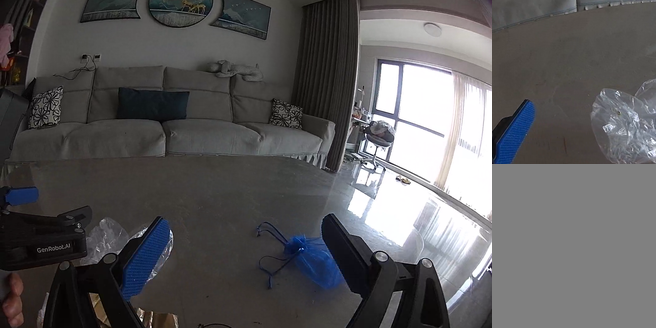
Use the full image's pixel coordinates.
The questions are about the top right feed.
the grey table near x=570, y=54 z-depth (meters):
0.332
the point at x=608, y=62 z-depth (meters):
0.295
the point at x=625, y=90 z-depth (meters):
0.243
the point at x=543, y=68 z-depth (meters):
0.313
